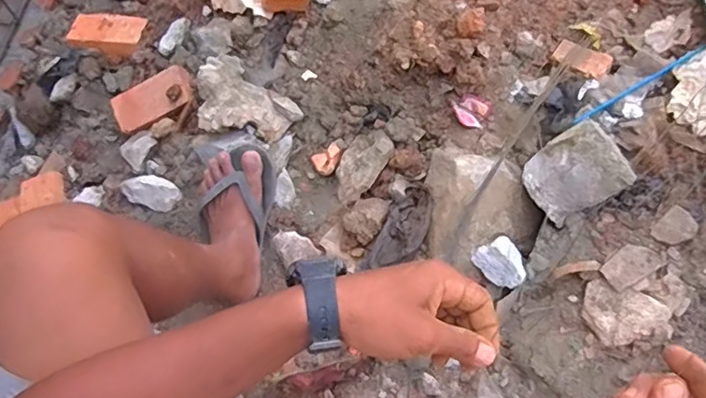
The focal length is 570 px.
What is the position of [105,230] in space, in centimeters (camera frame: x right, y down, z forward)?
(-22.4, 2.8, 51.2)

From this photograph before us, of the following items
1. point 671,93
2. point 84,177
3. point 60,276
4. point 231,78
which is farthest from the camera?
point 84,177

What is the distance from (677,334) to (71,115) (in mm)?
1182

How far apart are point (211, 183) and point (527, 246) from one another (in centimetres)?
53.0

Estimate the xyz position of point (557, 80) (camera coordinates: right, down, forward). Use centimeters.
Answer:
(31.6, -18.3, 87.8)

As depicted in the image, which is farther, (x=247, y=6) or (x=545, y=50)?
(x=247, y=6)

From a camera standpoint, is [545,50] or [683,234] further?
[545,50]

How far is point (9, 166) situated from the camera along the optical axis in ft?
4.041

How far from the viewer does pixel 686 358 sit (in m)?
0.360

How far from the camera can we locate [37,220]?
46.2 cm

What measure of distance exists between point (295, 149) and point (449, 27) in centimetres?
32.6

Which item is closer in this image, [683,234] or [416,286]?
[416,286]

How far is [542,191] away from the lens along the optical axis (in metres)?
0.834

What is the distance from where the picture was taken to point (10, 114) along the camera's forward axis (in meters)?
1.255

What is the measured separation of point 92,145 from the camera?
3.915 feet

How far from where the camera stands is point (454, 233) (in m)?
0.865

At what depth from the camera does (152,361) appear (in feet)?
1.287

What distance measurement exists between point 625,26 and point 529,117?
23.0cm

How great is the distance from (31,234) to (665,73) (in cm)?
86.5

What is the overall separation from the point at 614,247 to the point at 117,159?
0.931 m

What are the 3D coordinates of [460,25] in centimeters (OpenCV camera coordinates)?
(17.4, -27.9, 91.1)

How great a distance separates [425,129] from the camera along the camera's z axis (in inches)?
36.76

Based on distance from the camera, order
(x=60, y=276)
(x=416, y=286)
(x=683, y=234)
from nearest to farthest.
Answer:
(x=416, y=286), (x=60, y=276), (x=683, y=234)
